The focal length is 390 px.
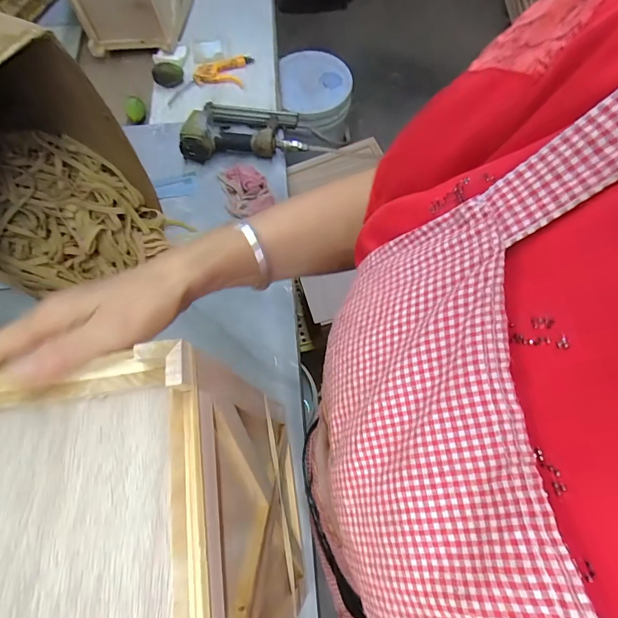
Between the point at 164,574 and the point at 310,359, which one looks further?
the point at 310,359

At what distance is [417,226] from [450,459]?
12.4 centimetres

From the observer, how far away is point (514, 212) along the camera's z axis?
179 millimetres

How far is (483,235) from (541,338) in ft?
0.19

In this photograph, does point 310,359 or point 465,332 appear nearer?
point 465,332

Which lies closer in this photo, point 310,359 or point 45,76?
point 45,76

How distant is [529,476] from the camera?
14.1 centimetres

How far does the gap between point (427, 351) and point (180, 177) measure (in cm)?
78.2

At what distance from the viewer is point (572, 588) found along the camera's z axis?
121 millimetres

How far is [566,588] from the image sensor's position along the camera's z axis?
0.400 ft

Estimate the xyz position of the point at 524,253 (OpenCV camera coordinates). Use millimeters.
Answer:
(93, -24, 170)

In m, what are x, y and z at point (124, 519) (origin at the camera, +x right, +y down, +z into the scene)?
(-0.105, 0.120, 0.223)

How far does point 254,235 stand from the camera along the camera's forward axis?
0.31 m

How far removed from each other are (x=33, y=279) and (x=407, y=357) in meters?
0.66

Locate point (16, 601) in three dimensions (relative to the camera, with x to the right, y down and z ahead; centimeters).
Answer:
(-15.7, 15.6, 20.8)

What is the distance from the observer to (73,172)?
635 millimetres

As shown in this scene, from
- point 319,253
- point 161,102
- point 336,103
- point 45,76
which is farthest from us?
point 336,103

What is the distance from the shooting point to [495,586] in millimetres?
136

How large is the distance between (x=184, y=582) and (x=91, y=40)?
114.7 cm

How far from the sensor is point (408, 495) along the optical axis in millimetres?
169

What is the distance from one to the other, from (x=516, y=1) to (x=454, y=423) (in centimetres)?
233.7

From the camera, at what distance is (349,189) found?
34.5 centimetres

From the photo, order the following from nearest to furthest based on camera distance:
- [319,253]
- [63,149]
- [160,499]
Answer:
[160,499]
[319,253]
[63,149]
